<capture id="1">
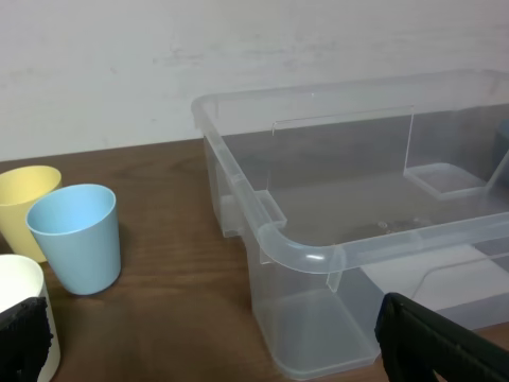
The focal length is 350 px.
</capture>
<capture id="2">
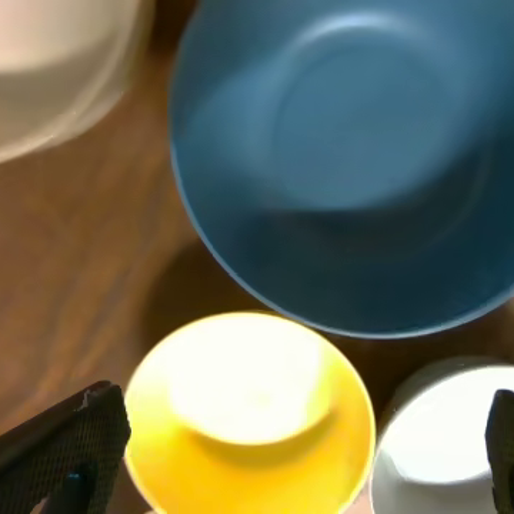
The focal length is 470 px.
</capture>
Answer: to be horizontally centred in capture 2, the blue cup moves left.
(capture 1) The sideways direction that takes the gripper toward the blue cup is left.
